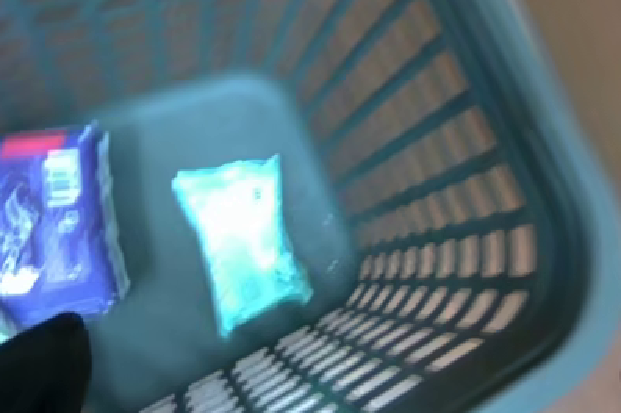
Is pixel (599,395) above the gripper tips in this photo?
no
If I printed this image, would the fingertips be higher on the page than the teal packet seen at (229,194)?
no
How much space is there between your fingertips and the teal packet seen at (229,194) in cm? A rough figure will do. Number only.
34
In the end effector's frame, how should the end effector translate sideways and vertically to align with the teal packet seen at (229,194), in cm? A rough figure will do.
left 10, down 14
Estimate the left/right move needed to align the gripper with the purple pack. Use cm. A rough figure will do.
left 22
